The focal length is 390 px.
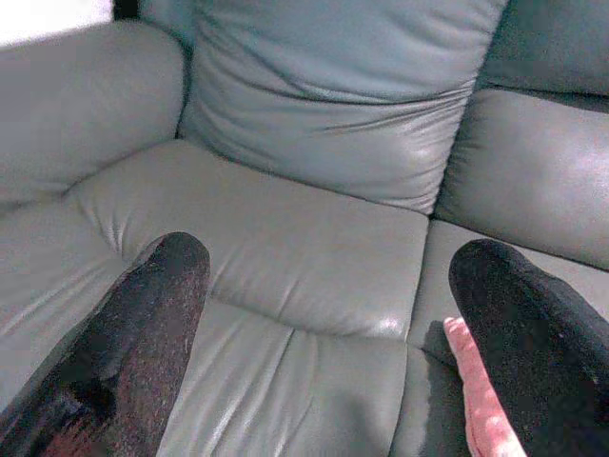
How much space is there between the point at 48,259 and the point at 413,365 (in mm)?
470

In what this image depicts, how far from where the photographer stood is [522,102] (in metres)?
0.642

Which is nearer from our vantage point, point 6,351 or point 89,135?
point 6,351

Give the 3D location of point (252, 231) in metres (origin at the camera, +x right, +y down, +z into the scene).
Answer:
(-0.087, 0.004, 0.584)

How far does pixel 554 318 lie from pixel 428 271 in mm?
543

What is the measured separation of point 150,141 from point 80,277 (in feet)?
1.129

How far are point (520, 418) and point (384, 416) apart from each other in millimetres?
364

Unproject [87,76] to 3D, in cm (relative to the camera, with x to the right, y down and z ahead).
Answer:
(-36.5, -24.9, 63.1)

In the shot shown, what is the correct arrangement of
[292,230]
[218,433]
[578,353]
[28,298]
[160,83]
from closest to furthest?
[578,353] → [218,433] → [28,298] → [292,230] → [160,83]

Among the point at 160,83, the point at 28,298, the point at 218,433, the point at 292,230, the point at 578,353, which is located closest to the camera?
the point at 578,353

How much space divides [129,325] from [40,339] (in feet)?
1.480

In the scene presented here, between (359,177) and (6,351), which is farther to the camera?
(359,177)

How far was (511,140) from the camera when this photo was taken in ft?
2.109

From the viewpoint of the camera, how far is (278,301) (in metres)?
0.510

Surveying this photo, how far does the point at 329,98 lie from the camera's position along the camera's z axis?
0.646 metres

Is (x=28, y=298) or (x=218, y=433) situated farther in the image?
(x=28, y=298)

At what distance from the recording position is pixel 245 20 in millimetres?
640

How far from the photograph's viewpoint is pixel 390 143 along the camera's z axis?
0.666 metres

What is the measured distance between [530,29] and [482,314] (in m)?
0.668

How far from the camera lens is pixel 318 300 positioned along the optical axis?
1.675 feet

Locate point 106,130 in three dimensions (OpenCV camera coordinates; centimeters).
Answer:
(-34.1, -16.4, 64.4)

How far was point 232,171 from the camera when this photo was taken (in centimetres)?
70.2

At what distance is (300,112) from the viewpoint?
0.663 metres
